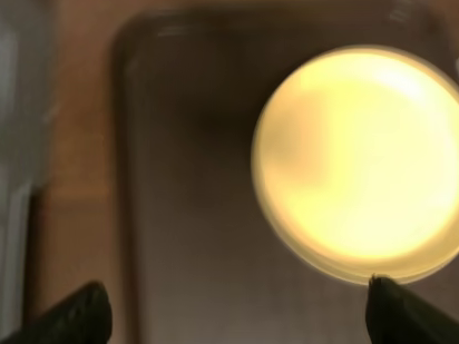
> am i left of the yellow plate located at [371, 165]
Yes.
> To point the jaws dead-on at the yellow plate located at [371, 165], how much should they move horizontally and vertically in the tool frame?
Right 4.6 inches and down 2.2 inches.
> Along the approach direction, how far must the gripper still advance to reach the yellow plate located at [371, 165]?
7.9 inches.
